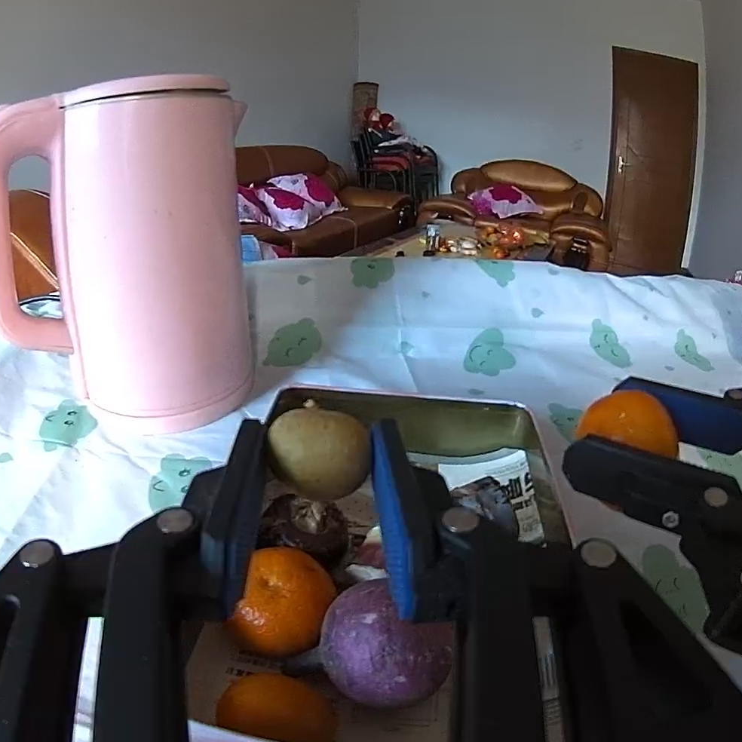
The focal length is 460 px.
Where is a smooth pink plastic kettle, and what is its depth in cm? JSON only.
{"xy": [144, 224], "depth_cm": 25.2}
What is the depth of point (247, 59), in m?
3.110
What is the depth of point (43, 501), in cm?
21.8
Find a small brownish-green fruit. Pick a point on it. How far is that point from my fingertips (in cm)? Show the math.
Where the fingertips would meet: at (317, 437), depth ≈ 13.1 cm
Small brownish-green fruit: at (320, 449), depth ≈ 10.6 cm
Ahead = object depth − fingertip depth = 10.6 − 13.1 = -2.5 cm
Right of the fingertips ≈ 0.1 cm
Down from the fingertips ≈ -0.4 cm
Total distance = √(ahead² + right² + down²) = √((-2.5)² + 0.1² + (-0.4)²) = 2.5 cm
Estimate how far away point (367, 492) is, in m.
0.244
